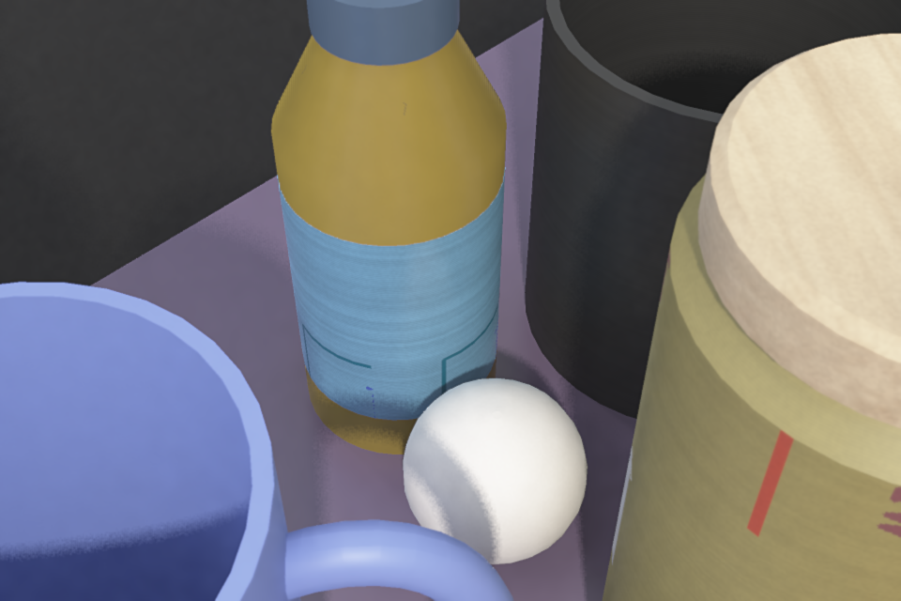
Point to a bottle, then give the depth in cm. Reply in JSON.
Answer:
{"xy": [390, 212], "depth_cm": 24.6}

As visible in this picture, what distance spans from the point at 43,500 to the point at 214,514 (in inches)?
1.35

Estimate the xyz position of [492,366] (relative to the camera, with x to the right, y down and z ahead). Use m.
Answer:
(0.011, 0.017, 0.309)

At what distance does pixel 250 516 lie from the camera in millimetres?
164

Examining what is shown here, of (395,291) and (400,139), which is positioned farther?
(395,291)

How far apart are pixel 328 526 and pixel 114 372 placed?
5.0 centimetres

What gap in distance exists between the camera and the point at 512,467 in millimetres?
260

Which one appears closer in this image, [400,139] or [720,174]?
[720,174]

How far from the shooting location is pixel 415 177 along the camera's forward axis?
0.795 ft

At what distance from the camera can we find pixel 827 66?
17.4cm

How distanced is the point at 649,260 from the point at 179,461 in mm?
116

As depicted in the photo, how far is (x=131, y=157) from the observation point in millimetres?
743

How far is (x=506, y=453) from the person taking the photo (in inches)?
10.25

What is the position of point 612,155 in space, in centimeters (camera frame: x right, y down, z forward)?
(3.5, -3.1, 26.1)

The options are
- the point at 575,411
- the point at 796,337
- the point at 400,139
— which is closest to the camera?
the point at 796,337

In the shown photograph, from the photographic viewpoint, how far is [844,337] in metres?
0.14

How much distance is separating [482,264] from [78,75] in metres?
0.48

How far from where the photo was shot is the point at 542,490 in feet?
0.86
